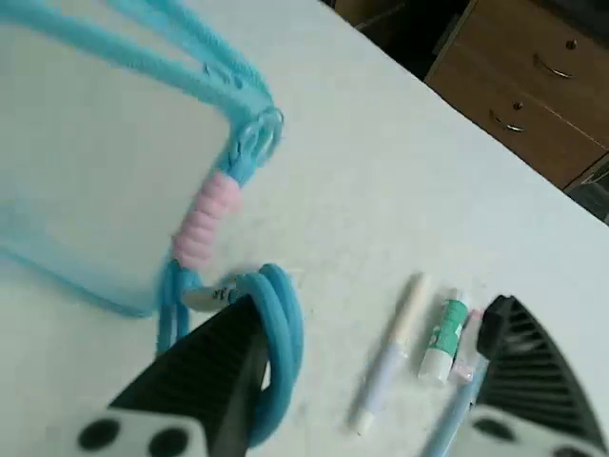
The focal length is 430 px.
Check the photo: how much farther is the spot at pixel 455,84 than the spot at pixel 346,185? 82.0 centimeters more distance.
Check the photo: how much farther is the spot at pixel 524,27 than the spot at pixel 314,172? 64.0 centimeters more distance.
Check the photo: how much farther is the spot at pixel 573,41 than the spot at pixel 46,128? 65.7 centimeters more distance.
Determine whether the spot at pixel 385,246 is positioned at a distance of less than 50 centimeters from the camera. Write 1 for yes and 0 for no. 1
How far is the spot at pixel 314,172 located from the spot at pixel 573,41? Around 93.0 centimeters.
What's the as-the-crow-flies distance from the spot at pixel 46,128 to the spot at pixel 346,185? Close to 24.7 centimeters.
Between the spot at pixel 455,84 and the spot at pixel 385,246, how far is it? It comes to 100.0 centimeters.
